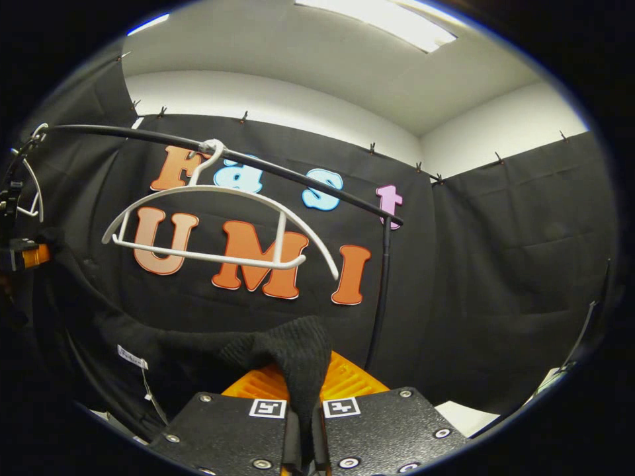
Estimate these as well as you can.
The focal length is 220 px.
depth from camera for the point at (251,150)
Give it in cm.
about 100.4 cm
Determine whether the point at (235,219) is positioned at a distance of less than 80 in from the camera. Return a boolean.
true
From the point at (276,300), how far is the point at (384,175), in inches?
about 41.0 in
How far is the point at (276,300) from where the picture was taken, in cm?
about 91.8 cm
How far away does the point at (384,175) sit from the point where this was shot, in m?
about 1.252 m
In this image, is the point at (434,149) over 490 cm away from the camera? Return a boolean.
false
